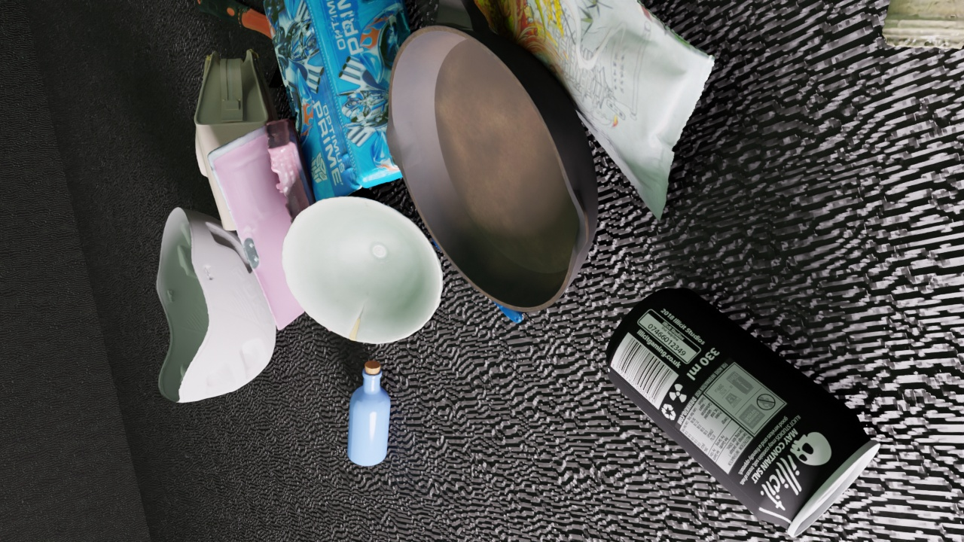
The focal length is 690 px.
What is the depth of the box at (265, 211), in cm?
77.4
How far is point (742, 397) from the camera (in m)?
0.38
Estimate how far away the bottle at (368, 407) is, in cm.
82.3
